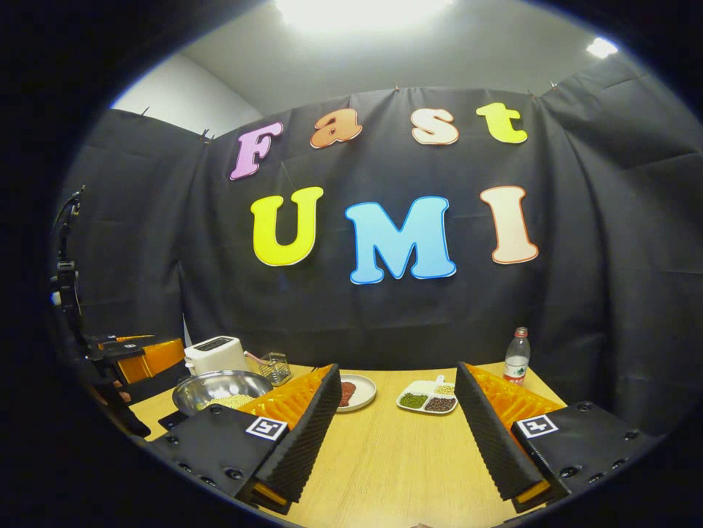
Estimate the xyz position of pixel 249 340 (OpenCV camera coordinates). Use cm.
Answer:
(-46.3, 36.7, 91.6)

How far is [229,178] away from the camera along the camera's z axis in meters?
1.001

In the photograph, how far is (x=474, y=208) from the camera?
2.286 feet

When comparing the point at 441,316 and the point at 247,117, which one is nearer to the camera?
the point at 441,316

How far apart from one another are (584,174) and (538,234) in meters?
0.365

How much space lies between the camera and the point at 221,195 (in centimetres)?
99.7

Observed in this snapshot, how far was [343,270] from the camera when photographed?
824 millimetres

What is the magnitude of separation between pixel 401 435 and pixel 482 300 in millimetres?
535

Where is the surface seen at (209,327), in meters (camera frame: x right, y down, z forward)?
(-0.680, 0.318, 0.921)

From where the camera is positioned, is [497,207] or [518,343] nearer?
[518,343]

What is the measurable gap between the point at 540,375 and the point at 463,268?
0.563 metres

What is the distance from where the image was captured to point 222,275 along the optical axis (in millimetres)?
946

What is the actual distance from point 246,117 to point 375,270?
2.284m

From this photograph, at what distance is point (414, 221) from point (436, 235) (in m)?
0.094

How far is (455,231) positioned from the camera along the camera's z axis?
716 millimetres

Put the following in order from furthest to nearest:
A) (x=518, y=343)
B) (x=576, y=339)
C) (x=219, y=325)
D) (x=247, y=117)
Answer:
1. (x=247, y=117)
2. (x=219, y=325)
3. (x=576, y=339)
4. (x=518, y=343)

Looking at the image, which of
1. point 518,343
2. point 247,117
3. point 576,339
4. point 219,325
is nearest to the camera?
point 518,343

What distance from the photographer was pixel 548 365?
0.544 meters

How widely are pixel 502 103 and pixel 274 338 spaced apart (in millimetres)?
1549

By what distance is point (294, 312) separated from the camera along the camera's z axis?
872 mm

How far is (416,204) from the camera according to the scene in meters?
0.759

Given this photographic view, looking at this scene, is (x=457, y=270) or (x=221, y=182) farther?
(x=221, y=182)

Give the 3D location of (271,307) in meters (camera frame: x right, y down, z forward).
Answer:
(-0.331, 0.194, 0.902)
